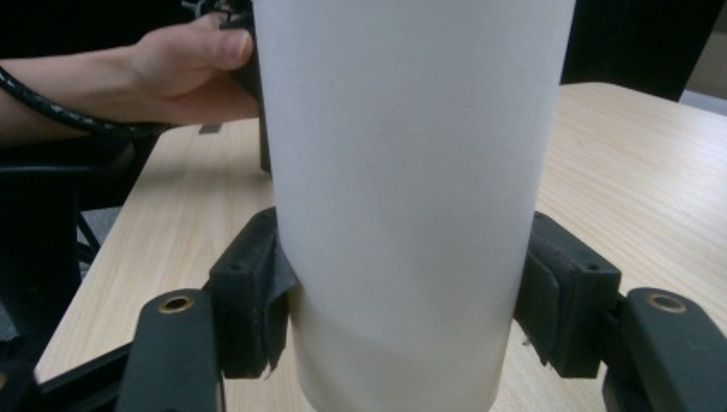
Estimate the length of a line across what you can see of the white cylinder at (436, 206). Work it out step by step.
Real size ≈ 4.5 cm
Edges: (278, 206), (534, 206)
Apparent size = 534 - 278 = 256 px
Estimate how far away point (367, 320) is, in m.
0.066
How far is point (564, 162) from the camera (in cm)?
31.2
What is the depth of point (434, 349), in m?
0.068
